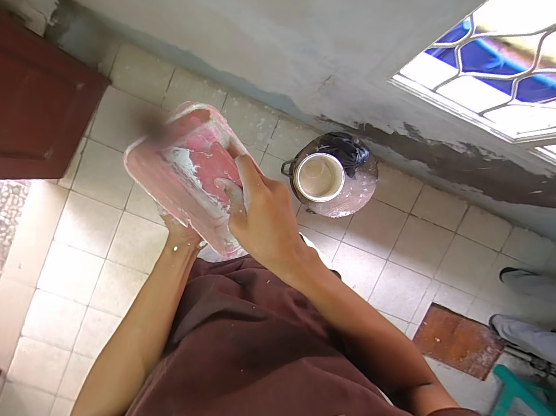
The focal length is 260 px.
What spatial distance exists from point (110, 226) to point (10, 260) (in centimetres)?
61.4

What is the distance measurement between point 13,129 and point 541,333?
2.763 metres

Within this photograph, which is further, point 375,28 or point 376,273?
point 376,273

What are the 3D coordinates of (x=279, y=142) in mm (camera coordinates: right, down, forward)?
(11, -364, 1447)

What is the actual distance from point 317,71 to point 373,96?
0.188 meters

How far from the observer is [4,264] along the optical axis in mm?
1482

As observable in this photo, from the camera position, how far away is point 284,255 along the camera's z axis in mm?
286

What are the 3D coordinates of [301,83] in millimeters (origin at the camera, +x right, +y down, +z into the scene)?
(83, -441, 922)

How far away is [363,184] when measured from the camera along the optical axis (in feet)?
3.364

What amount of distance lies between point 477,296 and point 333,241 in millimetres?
942

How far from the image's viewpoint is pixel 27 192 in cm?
147.3

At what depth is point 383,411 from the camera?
0.701ft

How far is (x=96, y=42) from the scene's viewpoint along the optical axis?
4.247 ft

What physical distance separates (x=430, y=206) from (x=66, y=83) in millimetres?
1937

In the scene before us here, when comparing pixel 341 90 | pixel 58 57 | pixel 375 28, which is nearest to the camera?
pixel 375 28

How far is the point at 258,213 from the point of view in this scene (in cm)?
27.2

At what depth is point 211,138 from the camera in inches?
13.52

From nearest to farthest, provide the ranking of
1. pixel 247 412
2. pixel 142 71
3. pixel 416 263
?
pixel 247 412 < pixel 142 71 < pixel 416 263

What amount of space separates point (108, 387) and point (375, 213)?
1.478 meters

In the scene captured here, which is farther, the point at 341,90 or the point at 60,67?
the point at 60,67

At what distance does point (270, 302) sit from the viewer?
37.0cm

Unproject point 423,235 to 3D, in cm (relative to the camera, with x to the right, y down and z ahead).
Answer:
(84.9, 15.9, 152.2)

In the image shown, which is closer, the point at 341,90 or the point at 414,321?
the point at 341,90
